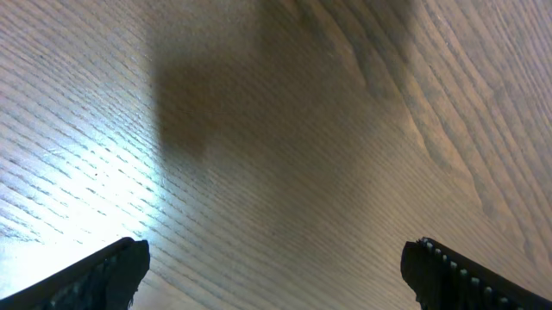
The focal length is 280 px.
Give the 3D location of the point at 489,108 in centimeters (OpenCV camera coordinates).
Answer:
(16.4, -3.7, 21.5)

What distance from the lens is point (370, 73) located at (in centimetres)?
18.0

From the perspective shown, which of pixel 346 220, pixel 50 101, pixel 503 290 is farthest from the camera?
pixel 346 220

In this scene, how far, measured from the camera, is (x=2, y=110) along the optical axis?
0.431 feet

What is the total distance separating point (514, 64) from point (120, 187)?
28.7cm

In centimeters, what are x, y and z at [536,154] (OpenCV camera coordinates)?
(22.7, -0.1, 24.3)

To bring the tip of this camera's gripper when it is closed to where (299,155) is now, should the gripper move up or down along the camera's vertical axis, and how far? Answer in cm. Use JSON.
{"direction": "up", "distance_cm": 3.4}

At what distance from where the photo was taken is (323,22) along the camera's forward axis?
0.535 feet

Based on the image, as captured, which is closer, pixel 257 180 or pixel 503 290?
pixel 503 290

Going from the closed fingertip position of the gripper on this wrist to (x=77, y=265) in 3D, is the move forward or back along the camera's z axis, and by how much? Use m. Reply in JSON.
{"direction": "back", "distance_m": 0.024}

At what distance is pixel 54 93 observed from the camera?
135mm

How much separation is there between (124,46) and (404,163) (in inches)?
7.55

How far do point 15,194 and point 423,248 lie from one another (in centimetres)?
18.8

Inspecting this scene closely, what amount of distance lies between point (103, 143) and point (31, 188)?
4.2cm

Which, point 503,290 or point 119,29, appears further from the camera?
point 119,29

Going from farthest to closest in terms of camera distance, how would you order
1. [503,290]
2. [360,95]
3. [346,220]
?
[346,220] → [360,95] → [503,290]

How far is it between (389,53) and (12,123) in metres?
0.211

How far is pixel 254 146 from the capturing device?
0.170 meters

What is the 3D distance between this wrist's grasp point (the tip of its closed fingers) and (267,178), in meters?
0.084

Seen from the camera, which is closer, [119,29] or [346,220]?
[119,29]

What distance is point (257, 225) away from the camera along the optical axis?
18.4 centimetres

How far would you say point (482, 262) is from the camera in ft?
0.848

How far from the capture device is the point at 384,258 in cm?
22.2

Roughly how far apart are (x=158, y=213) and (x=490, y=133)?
0.827ft

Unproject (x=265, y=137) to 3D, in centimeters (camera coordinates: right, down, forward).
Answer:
(-0.8, -1.1, 17.0)

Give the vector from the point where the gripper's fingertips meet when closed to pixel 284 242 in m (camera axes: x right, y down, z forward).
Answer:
(0.005, 0.026, 0.097)

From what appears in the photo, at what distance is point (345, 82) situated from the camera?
17.6cm
